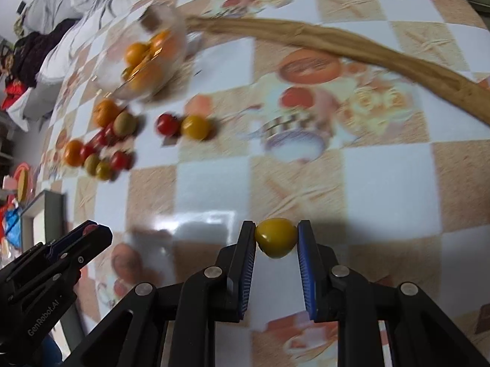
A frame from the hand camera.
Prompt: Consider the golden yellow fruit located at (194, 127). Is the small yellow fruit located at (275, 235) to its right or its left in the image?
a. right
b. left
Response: a

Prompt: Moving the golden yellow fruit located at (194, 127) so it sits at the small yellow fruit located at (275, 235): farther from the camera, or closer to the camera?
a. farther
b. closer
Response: b

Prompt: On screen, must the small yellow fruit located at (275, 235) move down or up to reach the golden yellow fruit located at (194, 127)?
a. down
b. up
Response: b

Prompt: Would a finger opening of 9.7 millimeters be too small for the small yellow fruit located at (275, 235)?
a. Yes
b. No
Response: a

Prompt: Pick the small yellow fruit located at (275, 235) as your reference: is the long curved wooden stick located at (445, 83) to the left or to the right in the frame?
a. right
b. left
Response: a

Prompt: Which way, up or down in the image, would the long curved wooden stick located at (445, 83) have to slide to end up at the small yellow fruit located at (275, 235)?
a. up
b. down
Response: b

